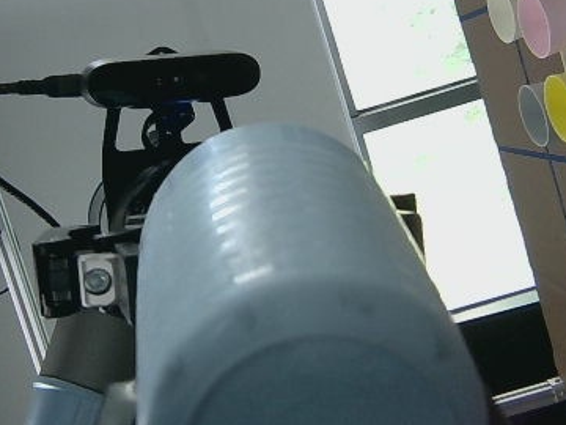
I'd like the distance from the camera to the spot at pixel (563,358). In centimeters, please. I'd estimate 139 cm.
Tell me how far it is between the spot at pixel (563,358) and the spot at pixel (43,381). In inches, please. Estimated: 46 in.
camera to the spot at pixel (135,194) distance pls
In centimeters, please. Maybe 32 cm.
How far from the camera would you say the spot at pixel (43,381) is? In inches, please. The camera is 17 in from the spot at pixel (43,381).
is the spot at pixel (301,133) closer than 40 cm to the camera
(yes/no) yes
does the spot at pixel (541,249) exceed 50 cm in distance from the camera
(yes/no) yes
